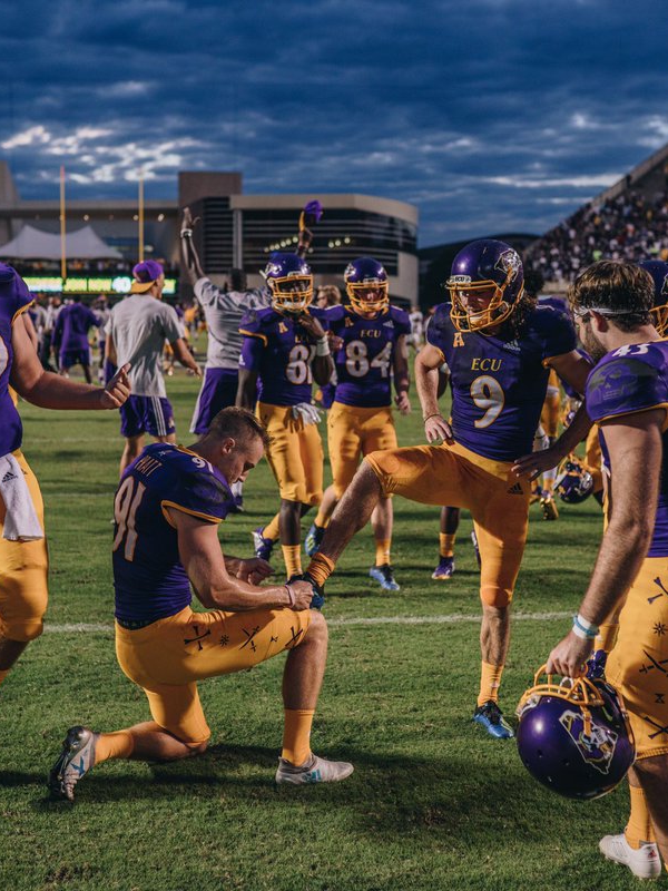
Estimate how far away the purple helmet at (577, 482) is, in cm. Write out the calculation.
Endpoints: (574, 462), (574, 504)
Physical size ≈ 32.7 cm
Size in the image = 504 - 462 = 42 px
Focal length ≈ 980 px
Distance from the camera = focal length × physical size / size in the image = 980 × 32.7 / 42 = 763.0 cm
